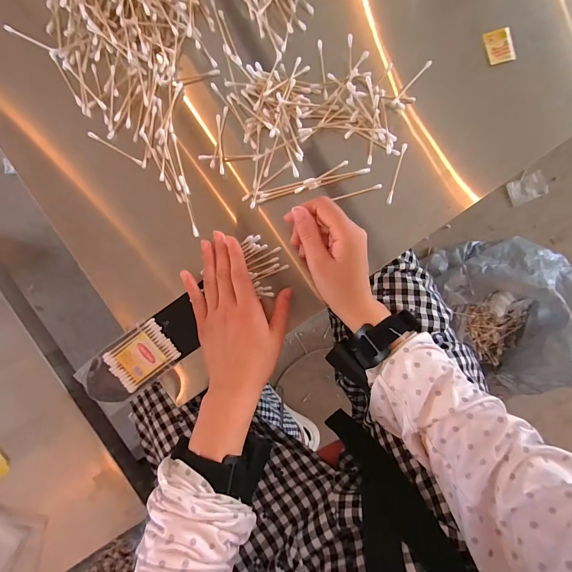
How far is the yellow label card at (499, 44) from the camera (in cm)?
35.6
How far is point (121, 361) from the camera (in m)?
0.350
